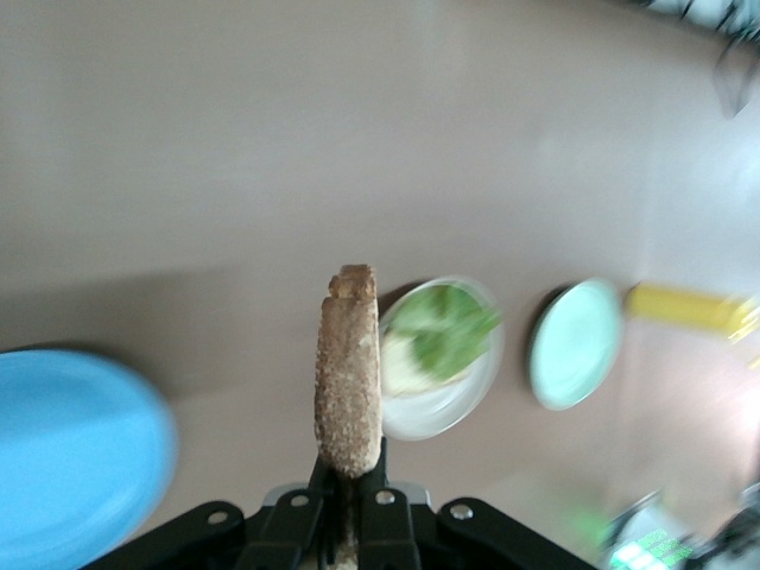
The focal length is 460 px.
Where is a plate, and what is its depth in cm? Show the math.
Position in the image: (578, 331)
Edge pixels: (559, 408), (591, 279)
Size in pixels = √((591 − 559)² + (408 − 279)²) = 133 px
True size ≈ 21.3 cm
Depth = focal length × true size / size in pixels = 460 × 21.3 / 133 = 73.7 cm
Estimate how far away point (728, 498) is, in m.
1.26
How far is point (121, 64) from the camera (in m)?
0.36
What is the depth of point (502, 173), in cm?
59.9
